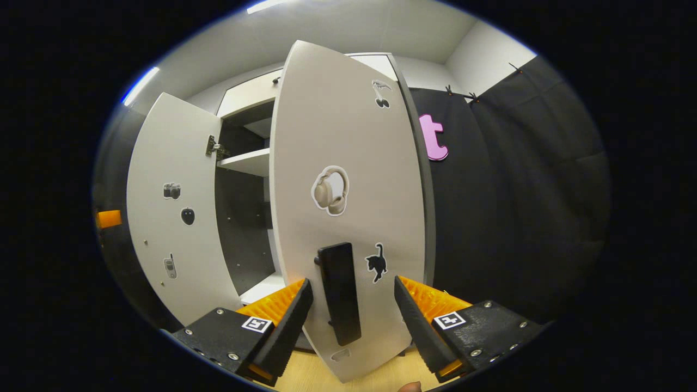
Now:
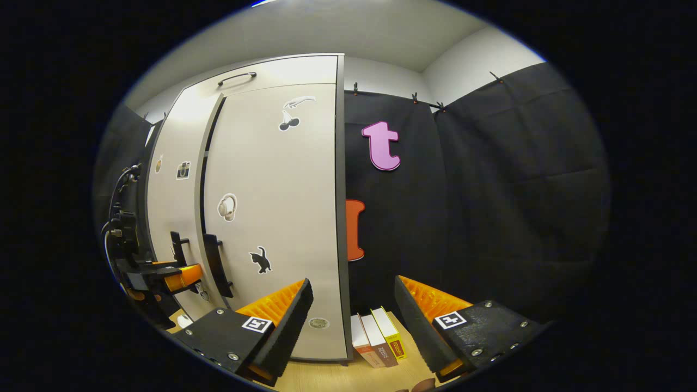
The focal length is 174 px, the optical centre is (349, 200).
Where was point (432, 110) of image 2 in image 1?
[467, 100]
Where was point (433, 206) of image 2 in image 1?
[482, 193]
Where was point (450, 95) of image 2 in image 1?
[478, 86]
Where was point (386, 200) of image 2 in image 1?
[442, 189]
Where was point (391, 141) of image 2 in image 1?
[437, 133]
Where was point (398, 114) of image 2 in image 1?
[439, 106]
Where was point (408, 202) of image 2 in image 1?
[461, 190]
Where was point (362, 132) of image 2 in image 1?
hidden
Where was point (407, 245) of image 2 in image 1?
[462, 232]
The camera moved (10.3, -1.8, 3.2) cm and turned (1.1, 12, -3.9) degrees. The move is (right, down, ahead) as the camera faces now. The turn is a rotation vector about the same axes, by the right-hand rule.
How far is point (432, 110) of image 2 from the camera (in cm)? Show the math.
In image 1: (467, 100)
Lens distortion: too large to triangulate
Depth by eye ~ 88.1 cm
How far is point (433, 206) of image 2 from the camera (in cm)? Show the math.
In image 1: (482, 193)
Lens distortion: too large to triangulate
Depth by eye ~ 78.7 cm
